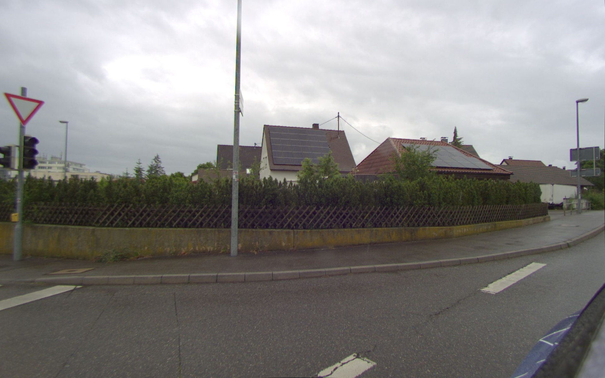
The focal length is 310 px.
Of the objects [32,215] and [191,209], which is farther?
[32,215]

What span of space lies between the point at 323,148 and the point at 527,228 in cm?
2324

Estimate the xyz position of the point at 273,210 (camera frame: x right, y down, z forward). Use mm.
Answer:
(-632, 625, 7926)

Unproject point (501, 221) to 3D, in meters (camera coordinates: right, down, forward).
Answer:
(7.12, 1.22, 10.99)

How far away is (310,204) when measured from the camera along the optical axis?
318 inches

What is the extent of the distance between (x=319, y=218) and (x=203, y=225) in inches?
117

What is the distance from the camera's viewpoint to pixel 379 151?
22590 millimetres

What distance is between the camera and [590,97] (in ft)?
72.1

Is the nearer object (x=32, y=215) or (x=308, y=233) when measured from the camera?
(x=308, y=233)

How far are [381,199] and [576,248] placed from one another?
5233mm

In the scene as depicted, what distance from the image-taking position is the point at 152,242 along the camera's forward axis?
7.75 meters

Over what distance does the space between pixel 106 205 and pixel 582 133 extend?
96.2 feet

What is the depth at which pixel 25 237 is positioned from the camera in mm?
8542

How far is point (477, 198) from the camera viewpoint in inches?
420

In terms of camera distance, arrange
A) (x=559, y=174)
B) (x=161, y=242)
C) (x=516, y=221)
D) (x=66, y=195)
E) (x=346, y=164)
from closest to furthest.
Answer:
(x=161, y=242) → (x=66, y=195) → (x=516, y=221) → (x=346, y=164) → (x=559, y=174)

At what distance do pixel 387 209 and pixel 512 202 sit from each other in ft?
23.3

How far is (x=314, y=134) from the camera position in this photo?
34.3m

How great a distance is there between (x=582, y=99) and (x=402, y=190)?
23.1 m

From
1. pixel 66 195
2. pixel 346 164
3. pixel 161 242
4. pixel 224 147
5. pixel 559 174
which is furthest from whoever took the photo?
pixel 224 147

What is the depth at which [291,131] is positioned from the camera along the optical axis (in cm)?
3385

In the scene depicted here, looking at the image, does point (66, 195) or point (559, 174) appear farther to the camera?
point (559, 174)

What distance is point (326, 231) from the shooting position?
8.02m

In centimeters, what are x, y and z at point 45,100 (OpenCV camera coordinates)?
(-679, -220, 839)
